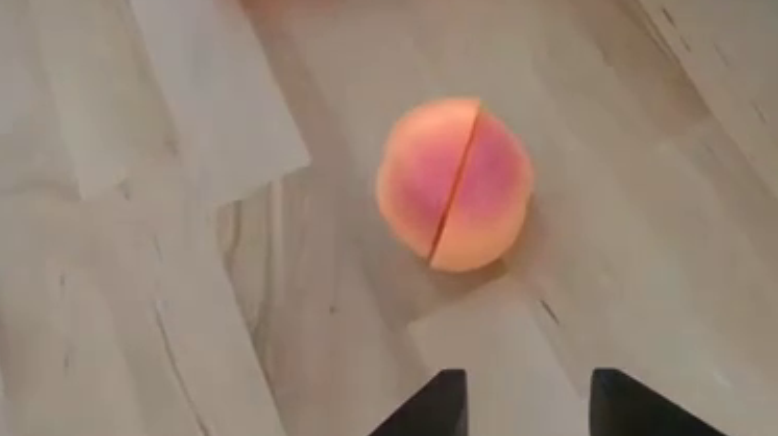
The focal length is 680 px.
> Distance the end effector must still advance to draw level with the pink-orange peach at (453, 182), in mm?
103 millimetres
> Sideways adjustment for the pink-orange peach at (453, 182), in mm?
left by 18 millimetres
